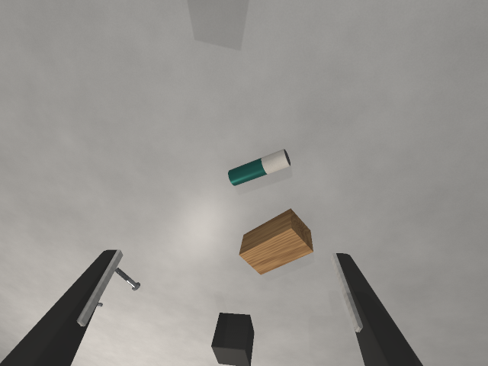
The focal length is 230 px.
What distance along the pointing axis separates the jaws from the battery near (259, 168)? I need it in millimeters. 82 mm forward.
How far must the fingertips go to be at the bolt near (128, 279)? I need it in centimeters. That's about 25.1 cm.
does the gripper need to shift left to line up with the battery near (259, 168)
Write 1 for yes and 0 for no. 0
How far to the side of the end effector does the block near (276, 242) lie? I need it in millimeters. Best guess: 36 mm to the right.
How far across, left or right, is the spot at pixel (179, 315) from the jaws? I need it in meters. It comes to 0.087 m to the left.
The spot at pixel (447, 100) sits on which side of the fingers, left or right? Pretty sure it's right.
